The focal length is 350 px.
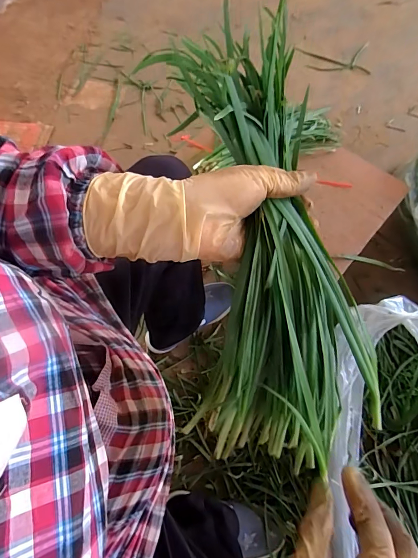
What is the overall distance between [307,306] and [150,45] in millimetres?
1383

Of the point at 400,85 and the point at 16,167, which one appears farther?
the point at 400,85

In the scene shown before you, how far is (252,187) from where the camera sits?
0.834ft

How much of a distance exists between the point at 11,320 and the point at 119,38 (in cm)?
146.2

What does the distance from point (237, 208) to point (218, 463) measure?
2.160ft

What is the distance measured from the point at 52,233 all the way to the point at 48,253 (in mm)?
22

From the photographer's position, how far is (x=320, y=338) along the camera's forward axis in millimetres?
287

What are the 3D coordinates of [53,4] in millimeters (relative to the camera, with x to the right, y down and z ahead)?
(-657, -1161, 1475)

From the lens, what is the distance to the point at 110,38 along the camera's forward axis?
132.9 centimetres

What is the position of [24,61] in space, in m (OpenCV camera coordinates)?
(-0.667, -0.785, 1.266)

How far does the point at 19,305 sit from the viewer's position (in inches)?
8.71

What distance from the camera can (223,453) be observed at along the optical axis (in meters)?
0.303

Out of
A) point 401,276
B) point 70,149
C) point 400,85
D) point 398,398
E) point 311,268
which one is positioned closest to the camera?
point 70,149

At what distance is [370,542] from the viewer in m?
0.226

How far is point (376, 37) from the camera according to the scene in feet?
4.315

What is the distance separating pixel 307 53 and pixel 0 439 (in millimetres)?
1502

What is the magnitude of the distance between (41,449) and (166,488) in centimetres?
28.3

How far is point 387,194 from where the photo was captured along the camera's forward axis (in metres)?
0.729

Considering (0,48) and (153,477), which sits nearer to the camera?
(153,477)

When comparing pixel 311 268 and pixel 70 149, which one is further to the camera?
pixel 311 268

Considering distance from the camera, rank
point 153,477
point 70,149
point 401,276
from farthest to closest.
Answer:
1. point 401,276
2. point 153,477
3. point 70,149

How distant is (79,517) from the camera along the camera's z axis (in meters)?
0.210

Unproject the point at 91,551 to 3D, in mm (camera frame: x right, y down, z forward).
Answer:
(-74, 171, 222)
